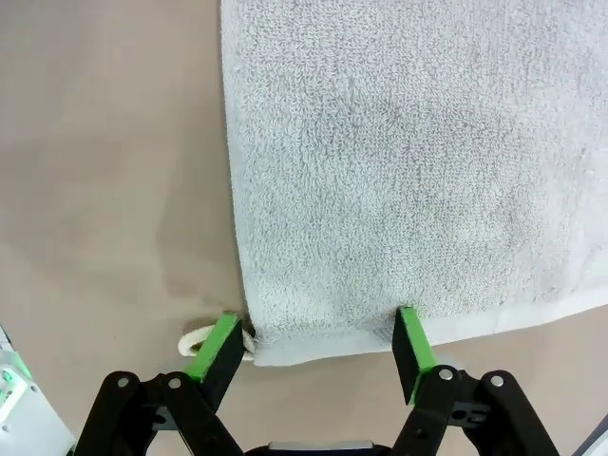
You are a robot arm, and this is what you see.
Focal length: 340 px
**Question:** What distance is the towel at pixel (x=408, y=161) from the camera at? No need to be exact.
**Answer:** 12 centimetres

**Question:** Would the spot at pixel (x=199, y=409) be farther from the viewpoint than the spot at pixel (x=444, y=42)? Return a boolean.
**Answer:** false

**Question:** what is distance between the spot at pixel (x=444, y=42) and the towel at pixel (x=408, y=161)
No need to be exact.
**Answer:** 5 centimetres

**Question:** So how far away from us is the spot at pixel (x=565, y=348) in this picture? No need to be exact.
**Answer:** 18 centimetres

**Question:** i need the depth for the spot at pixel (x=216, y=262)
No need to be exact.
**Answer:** 13 centimetres

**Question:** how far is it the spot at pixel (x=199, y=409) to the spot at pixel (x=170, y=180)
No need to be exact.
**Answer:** 8 centimetres

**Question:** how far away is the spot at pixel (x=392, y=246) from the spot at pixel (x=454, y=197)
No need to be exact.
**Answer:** 3 centimetres

